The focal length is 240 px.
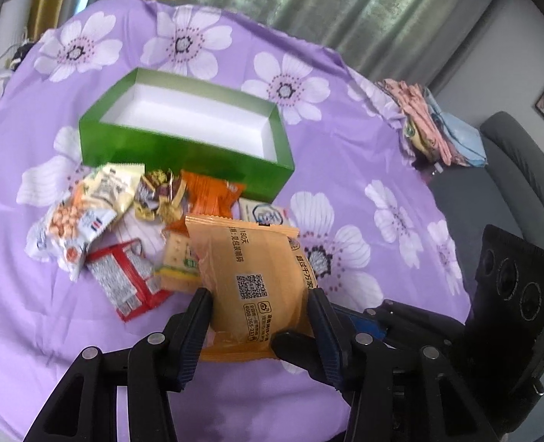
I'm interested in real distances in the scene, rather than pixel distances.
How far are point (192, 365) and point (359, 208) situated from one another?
42.7 cm

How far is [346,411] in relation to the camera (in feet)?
0.61

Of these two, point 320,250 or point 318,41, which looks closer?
point 320,250

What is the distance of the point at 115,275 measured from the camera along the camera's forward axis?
0.548 ft

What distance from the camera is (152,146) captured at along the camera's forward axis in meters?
0.23

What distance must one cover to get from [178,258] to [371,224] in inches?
14.43

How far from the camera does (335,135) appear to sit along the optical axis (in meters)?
0.61

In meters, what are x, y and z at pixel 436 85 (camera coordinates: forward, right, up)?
(1.037, 1.035, 0.856)

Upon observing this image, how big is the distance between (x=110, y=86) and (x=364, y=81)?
667 mm

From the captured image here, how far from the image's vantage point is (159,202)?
0.21m

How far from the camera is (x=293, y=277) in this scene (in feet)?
0.42

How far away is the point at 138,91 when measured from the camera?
333mm

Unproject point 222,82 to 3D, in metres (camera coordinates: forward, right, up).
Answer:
(0.522, -0.122, 0.355)

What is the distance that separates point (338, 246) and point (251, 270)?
0.812 feet

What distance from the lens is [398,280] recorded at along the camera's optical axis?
37.3 centimetres

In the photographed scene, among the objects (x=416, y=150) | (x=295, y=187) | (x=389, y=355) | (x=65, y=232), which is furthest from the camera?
(x=416, y=150)

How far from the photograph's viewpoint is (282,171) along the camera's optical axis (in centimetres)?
28.5

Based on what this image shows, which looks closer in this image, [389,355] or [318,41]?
[389,355]

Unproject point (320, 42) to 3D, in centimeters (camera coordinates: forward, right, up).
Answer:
(85.5, 23.2, 83.1)

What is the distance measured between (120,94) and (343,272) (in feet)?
1.42

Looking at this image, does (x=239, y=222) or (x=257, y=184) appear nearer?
(x=239, y=222)

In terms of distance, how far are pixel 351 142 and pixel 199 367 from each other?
64.4cm

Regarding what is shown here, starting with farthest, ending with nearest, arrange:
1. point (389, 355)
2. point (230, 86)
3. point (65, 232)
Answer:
point (230, 86) > point (65, 232) > point (389, 355)
